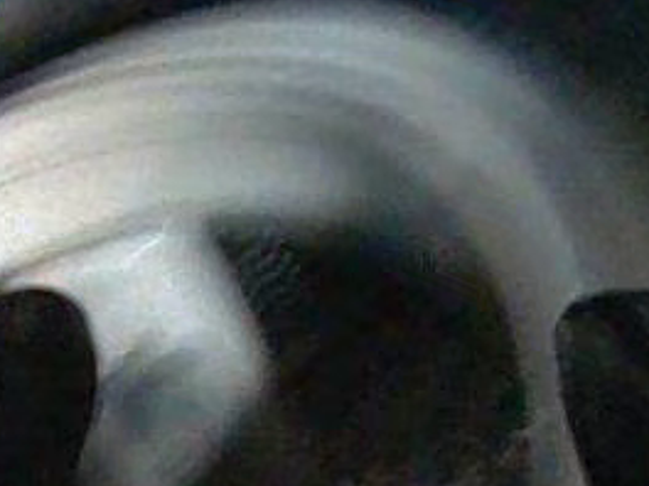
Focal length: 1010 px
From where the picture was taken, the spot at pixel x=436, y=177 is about 40 cm away.
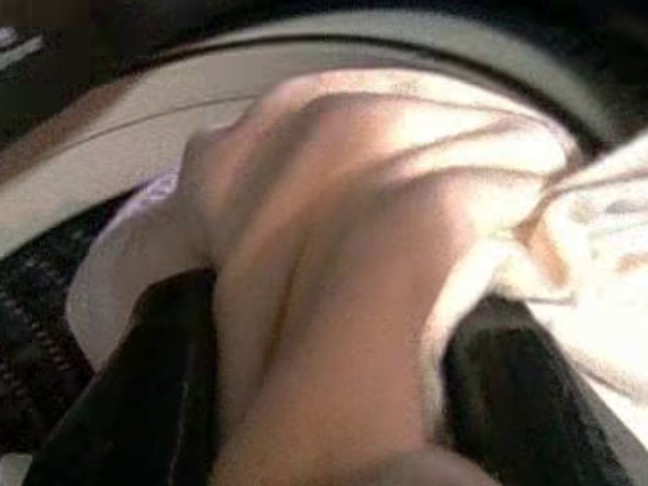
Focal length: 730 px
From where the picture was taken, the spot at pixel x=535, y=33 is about 34 cm away.
